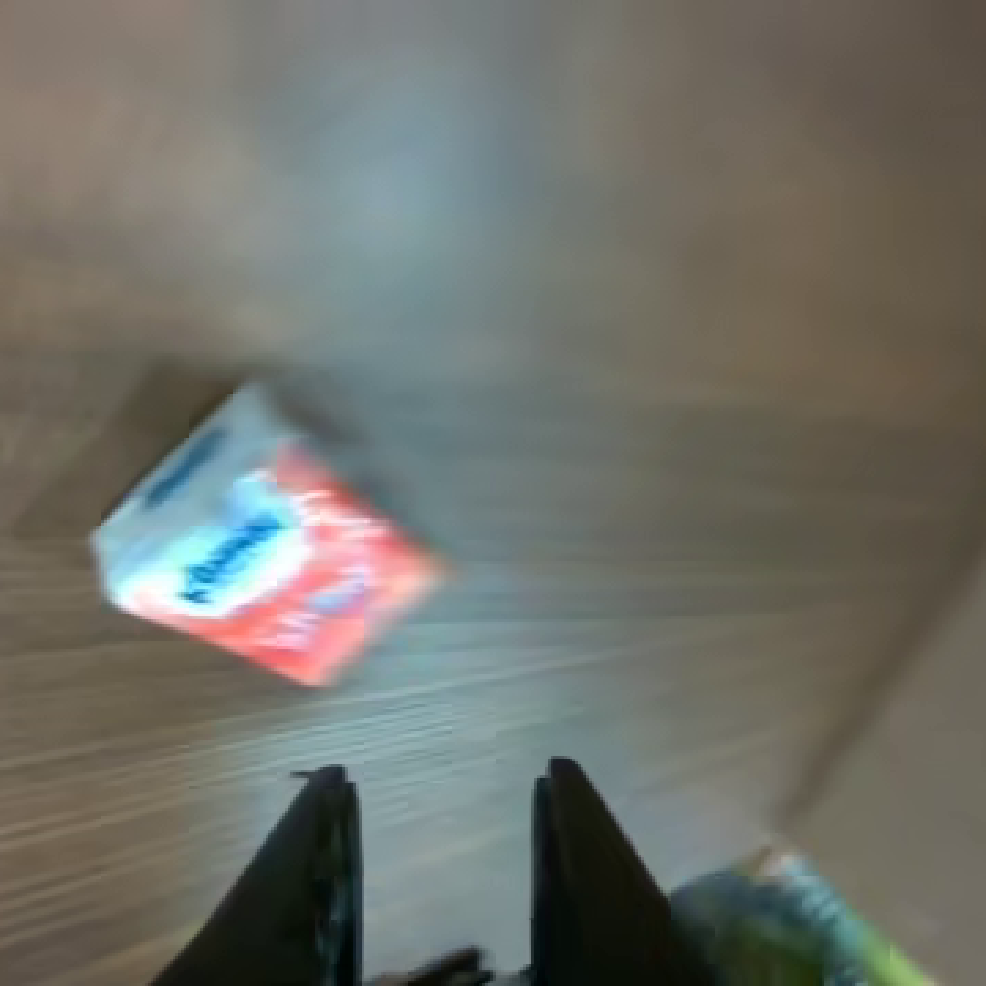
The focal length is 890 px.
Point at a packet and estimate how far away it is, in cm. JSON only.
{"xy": [247, 557], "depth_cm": 19.2}
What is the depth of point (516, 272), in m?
0.238
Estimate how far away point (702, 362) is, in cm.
30.9
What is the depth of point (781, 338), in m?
0.329
